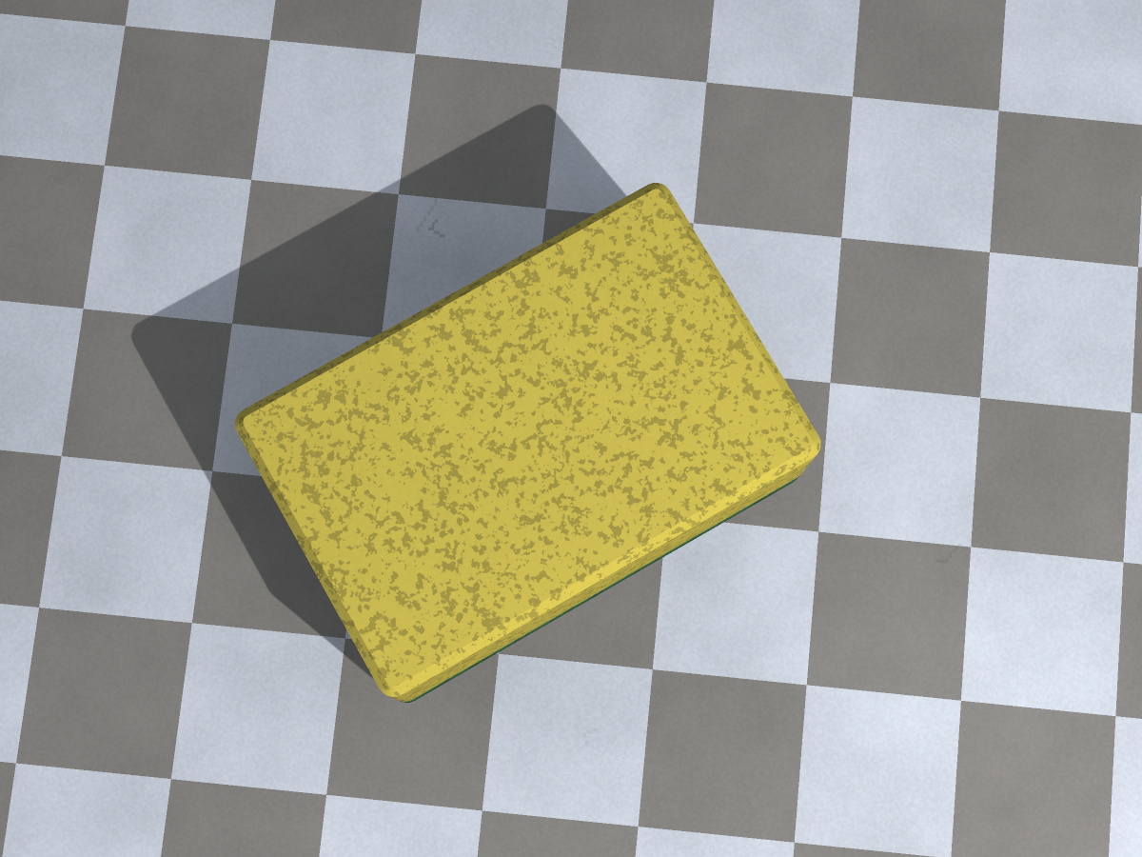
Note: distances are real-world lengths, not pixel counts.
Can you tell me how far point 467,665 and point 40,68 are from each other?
0.568ft

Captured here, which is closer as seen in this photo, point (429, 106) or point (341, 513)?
point (341, 513)

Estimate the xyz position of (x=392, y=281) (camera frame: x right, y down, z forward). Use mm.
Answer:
(-41, -34, 442)

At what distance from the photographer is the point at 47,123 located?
44.8cm

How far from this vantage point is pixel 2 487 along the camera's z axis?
0.433 metres

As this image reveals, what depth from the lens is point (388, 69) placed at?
451 mm

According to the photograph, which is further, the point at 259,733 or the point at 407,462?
the point at 259,733

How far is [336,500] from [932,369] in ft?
0.461

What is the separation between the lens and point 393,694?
390 mm

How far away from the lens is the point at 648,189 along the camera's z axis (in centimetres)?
40.8

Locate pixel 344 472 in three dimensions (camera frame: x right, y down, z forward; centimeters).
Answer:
(-4.7, 0.9, 39.6)

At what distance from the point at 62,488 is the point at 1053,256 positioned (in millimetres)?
232

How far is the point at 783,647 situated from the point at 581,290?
0.093 meters

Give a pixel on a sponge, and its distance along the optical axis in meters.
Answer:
(528, 442), 0.397 meters

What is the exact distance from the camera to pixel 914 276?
44.3cm

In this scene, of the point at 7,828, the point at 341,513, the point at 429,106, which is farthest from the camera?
the point at 429,106

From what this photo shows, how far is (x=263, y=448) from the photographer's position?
0.397 m

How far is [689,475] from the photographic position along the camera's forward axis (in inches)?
15.59
